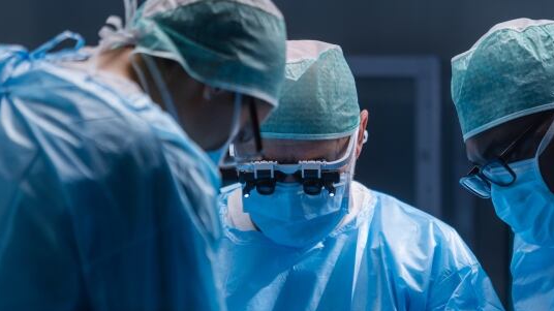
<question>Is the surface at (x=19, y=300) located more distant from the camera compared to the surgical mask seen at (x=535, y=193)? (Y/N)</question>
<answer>N</answer>
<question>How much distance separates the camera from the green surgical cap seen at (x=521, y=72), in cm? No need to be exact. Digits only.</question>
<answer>186</answer>
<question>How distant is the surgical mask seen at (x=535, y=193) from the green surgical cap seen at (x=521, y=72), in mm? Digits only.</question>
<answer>152</answer>
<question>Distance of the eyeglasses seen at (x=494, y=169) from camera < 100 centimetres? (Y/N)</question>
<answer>N</answer>
